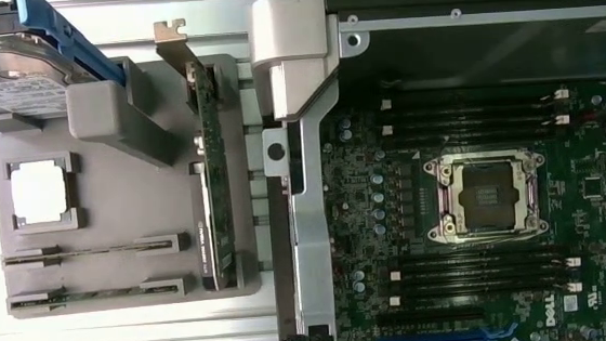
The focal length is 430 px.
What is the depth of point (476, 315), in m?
0.355
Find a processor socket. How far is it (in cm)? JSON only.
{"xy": [487, 188], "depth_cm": 35.3}
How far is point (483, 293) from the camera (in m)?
0.356
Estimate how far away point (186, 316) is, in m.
0.371
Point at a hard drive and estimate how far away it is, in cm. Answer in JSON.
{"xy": [13, 53], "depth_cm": 22.7}
